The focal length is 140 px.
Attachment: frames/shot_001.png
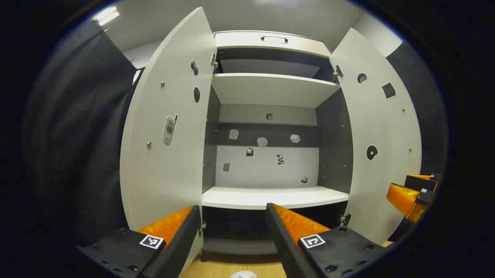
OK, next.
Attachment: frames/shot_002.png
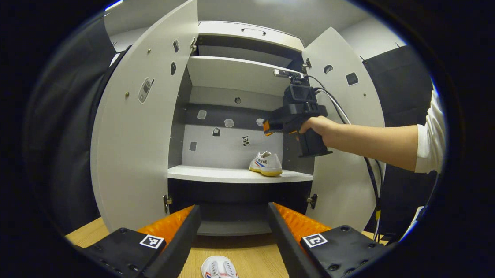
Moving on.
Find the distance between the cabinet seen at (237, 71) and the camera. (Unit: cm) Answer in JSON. {"answer_cm": 52.8}
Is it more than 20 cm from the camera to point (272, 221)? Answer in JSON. {"answer": false}
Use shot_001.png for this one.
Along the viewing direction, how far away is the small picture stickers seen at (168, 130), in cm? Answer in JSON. {"answer_cm": 19.2}
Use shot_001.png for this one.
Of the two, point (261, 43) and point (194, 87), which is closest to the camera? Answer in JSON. {"answer": "point (194, 87)"}
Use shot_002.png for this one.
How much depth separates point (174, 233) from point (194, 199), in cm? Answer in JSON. {"answer_cm": 47.4}
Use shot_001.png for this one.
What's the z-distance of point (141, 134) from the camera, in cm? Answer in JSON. {"answer_cm": 12.8}
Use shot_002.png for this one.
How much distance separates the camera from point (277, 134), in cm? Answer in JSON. {"answer_cm": 72.8}
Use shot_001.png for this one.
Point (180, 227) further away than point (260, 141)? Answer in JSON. {"answer": false}
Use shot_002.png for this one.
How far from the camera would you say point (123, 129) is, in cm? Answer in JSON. {"answer_cm": 13.3}
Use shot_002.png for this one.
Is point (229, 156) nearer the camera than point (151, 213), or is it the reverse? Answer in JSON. {"answer": "point (151, 213)"}
